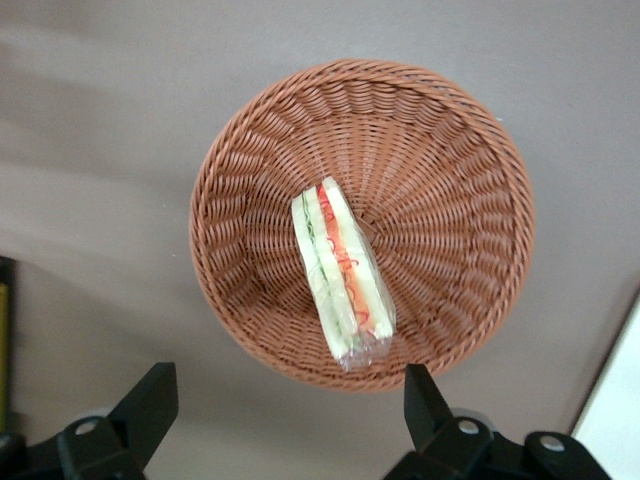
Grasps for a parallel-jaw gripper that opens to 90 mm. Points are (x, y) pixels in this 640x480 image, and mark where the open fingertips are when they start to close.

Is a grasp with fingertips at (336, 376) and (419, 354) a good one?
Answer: No

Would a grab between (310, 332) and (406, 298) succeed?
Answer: Yes

